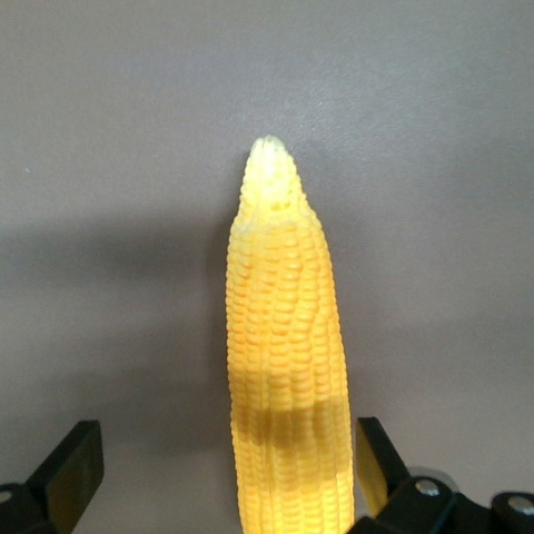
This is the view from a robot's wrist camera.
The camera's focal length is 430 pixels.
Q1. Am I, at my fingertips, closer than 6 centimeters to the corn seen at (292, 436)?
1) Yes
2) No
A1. 1

